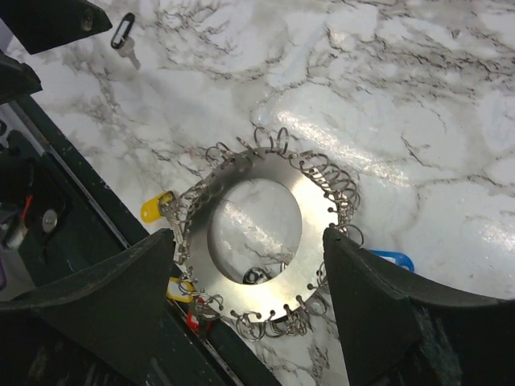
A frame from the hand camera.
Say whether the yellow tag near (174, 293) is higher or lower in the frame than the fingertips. The yellow tag near (174, 293) is lower in the frame.
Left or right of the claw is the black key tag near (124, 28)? left
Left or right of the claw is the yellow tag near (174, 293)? left
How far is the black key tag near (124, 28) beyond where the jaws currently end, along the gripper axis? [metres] Looks like 0.323 metres.
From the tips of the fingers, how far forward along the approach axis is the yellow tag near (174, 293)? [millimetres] About 41 millimetres along the axis.
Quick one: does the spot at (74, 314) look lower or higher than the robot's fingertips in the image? In the image, the spot at (74, 314) appears lower than the robot's fingertips.
